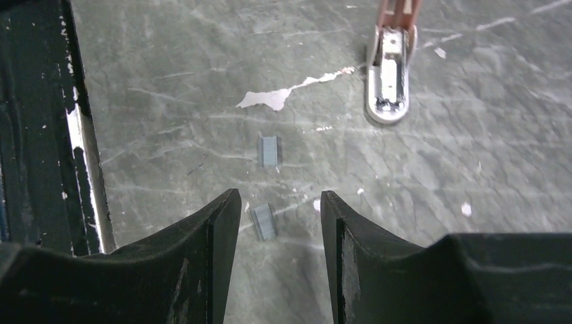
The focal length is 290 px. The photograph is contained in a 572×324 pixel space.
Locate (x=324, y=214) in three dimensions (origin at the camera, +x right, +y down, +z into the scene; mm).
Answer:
(15, 24, 132)

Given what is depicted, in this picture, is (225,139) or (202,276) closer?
(202,276)

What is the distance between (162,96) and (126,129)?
0.112 ft

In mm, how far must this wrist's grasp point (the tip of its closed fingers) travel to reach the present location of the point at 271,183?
46

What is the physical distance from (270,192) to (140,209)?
87mm

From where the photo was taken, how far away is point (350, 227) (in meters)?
0.092

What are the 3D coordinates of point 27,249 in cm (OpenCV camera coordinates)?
(-3.1, 1.1, 3.5)

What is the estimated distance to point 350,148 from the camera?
0.648 ft

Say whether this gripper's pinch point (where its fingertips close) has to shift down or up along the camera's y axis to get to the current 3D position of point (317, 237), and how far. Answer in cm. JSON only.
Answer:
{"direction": "down", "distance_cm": 3.0}

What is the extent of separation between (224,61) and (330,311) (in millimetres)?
184

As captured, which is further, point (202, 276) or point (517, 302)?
point (202, 276)

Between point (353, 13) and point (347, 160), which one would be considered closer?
point (347, 160)

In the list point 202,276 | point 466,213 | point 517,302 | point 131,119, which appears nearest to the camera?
point 517,302

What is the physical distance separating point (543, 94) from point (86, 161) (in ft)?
1.055

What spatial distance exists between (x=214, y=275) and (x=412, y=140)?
6.09 inches

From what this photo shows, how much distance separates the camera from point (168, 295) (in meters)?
0.065

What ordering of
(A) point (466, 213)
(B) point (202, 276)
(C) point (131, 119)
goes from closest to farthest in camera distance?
(B) point (202, 276), (A) point (466, 213), (C) point (131, 119)

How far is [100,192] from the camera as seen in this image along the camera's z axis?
0.197 meters

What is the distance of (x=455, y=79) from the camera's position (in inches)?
8.10

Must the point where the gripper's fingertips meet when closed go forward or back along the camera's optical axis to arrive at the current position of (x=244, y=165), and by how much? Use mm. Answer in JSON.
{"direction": "forward", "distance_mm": 48}

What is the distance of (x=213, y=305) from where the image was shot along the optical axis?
0.327ft

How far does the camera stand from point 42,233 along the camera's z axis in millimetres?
192

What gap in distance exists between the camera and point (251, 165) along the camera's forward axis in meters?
0.197

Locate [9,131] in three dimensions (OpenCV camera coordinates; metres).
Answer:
(-0.201, -0.021, 0.207)

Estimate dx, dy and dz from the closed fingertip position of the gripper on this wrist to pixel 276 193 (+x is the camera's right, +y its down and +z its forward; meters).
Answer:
(-0.004, 0.003, 0.043)

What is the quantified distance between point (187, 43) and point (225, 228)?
6.39 inches

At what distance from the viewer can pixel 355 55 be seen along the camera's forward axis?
8.36 inches
